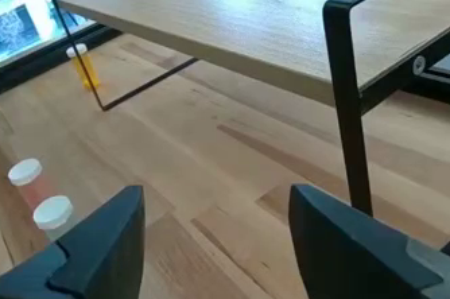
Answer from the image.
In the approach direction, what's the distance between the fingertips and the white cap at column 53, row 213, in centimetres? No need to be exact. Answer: 16 cm
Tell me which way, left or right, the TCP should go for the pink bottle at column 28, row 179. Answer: left
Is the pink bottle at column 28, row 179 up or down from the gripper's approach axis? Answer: down
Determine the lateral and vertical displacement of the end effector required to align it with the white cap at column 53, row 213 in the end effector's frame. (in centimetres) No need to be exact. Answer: left by 10 cm and down by 10 cm
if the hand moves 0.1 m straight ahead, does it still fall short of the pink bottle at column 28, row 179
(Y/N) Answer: Y
